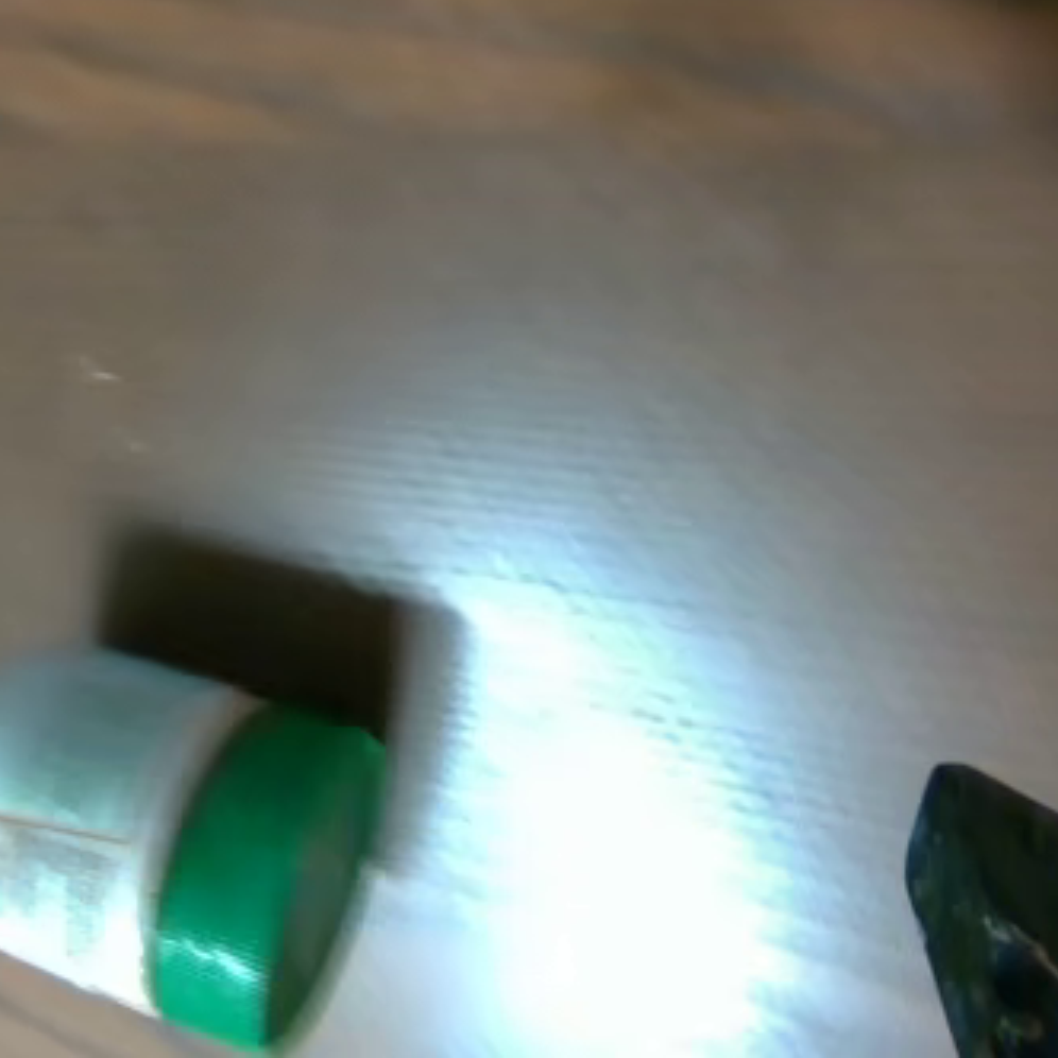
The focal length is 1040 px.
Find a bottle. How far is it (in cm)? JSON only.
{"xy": [141, 807], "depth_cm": 19.8}
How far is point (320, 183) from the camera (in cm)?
21.2
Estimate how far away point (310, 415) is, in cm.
22.5
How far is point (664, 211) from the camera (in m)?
0.190
